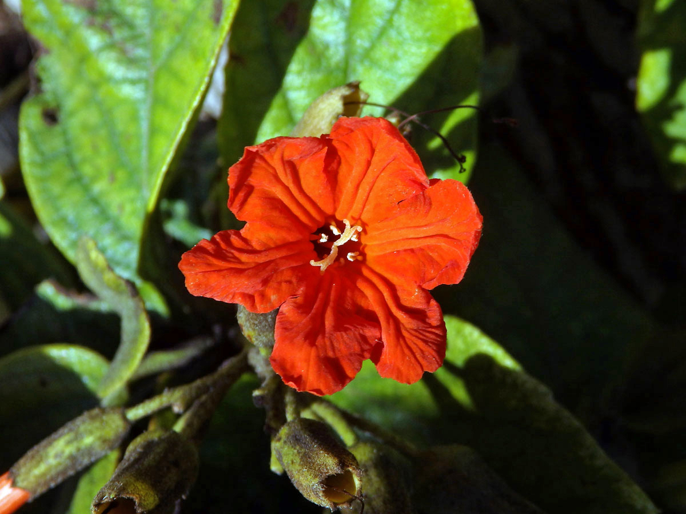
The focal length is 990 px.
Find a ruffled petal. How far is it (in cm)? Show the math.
Position in the image: (250, 268)
Endpoints: (179, 268), (315, 268)
Size in the image = 315 - 179 = 136 px
Real size ≈ 1.8 cm
Depth = focal length × real size / size in the image = 990 × 1.8 / 136 = 13.1 cm
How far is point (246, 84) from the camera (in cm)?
16.2
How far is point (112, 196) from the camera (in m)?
0.175
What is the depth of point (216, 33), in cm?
14.6
